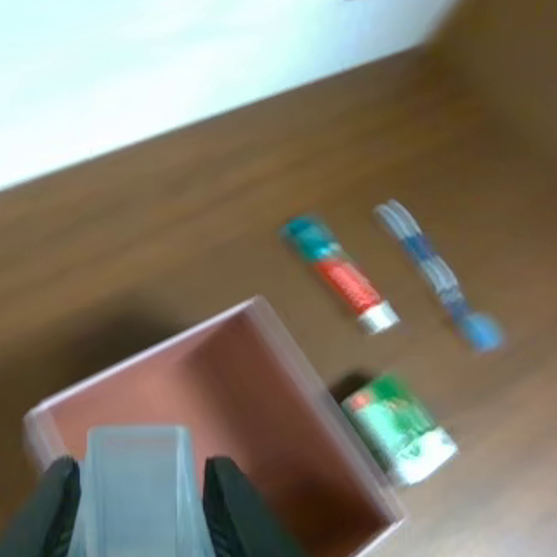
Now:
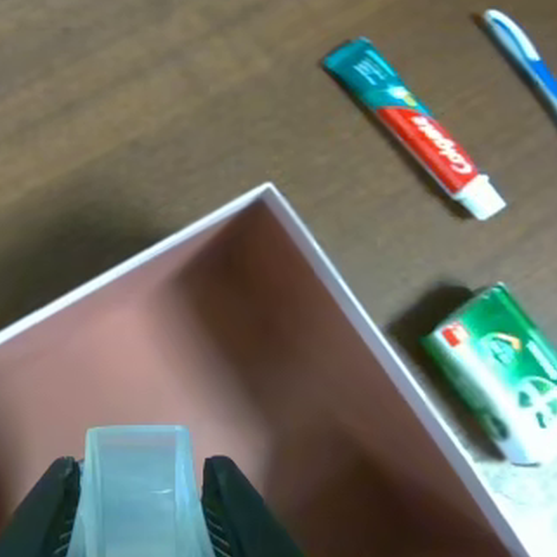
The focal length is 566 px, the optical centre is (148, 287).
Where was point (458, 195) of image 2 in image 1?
[363, 317]
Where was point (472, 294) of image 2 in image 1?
[373, 377]
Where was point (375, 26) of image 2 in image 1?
[313, 210]
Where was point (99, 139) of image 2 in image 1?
[142, 268]
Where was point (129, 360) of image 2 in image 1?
[159, 407]
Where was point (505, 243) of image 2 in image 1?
[391, 350]
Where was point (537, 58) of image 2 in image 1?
[410, 236]
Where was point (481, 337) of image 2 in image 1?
[376, 403]
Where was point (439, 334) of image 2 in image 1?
[351, 400]
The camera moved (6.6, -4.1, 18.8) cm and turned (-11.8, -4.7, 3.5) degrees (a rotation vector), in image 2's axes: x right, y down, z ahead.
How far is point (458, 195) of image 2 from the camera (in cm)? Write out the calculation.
Same point in image 1: (363, 317)
Lens distortion: small
Without the rotation = (363, 317) rotated by (11.8, 4.7, -3.5) degrees = (419, 183)
Parallax in x = 419 - 458 = -39 px
Pixels from centre = 419 - 148 = 271 px
Depth = (focal length * move right - pixels from centre * move ahead) / parallax = (566 * 6.6 - 271 * 18.8) / (-39) = (3735.6 - 5094.8) / (-39) = -1359.2 / (-39) = 34.9 cm
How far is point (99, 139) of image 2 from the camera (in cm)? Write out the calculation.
Same point in image 1: (142, 268)
Lens distortion: small
Without the rotation = (142, 268) rotated by (11.8, 4.7, -3.5) degrees = (184, 148)
Parallax in x = 184 - 99 = 85 px
Pixels from centre = 184 - 148 = 36 px
Depth = (focal length * move right - pixels from centre * move ahead) / parallax = (566 * 6.6 - 36 * 18.8) / 85 = (3735.6 - 676.8) / 85 = 3058.8 / 85 = 36.0 cm
